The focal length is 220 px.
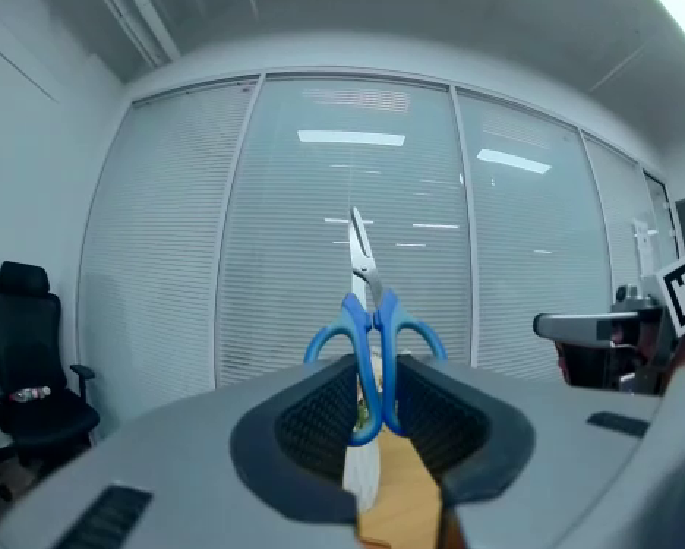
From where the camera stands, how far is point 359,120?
932 millimetres

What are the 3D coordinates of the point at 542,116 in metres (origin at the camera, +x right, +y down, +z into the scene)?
(1.311, -1.033, 0.889)

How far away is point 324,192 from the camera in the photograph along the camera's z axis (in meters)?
0.914

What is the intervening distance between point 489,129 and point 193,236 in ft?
5.269

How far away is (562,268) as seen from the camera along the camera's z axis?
2.712ft

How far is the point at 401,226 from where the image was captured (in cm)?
88.9

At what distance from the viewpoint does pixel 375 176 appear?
908 mm

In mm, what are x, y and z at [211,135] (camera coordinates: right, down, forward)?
(-708, -705, 951)

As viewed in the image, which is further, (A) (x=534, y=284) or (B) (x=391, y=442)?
(A) (x=534, y=284)

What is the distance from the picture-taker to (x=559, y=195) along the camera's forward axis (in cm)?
85.1

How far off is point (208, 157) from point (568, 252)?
1.953 meters

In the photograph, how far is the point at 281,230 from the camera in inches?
35.81

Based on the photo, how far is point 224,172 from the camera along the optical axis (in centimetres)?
92.8

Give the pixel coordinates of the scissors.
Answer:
(373, 338)

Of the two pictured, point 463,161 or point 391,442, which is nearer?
point 391,442

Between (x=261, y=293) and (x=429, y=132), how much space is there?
3.589 ft

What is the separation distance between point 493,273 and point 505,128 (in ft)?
2.868

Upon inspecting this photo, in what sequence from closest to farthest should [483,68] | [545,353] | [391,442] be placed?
[391,442], [545,353], [483,68]
